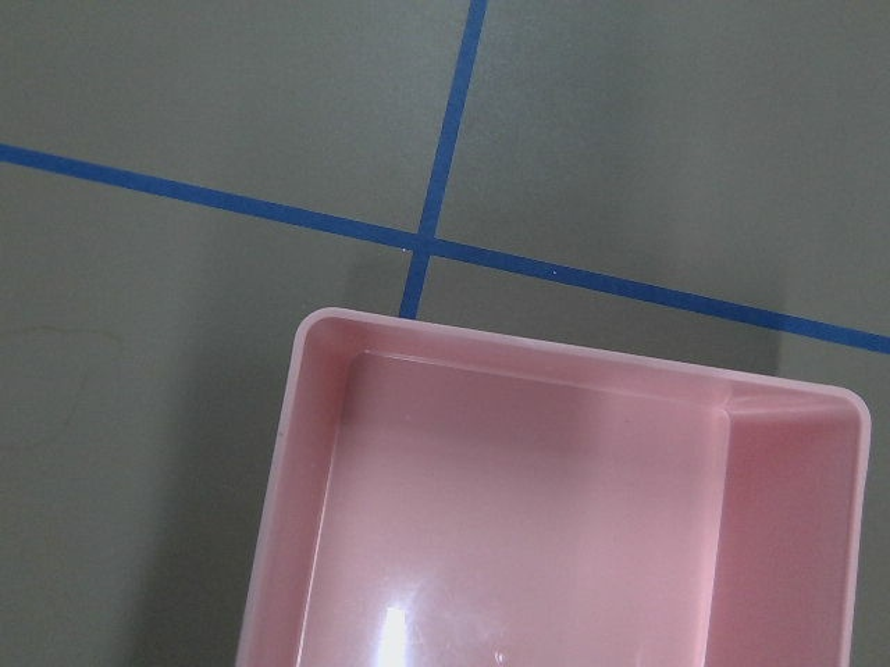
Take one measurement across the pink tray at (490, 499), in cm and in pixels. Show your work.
Physical span ≈ 24.7 cm
Edge pixels: (269, 486), (856, 540)
Span in pixels = √((856 − 269)² + (540 − 486)²) = 589 px
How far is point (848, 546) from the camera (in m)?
0.27
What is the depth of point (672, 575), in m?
0.36
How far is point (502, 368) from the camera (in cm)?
35.6
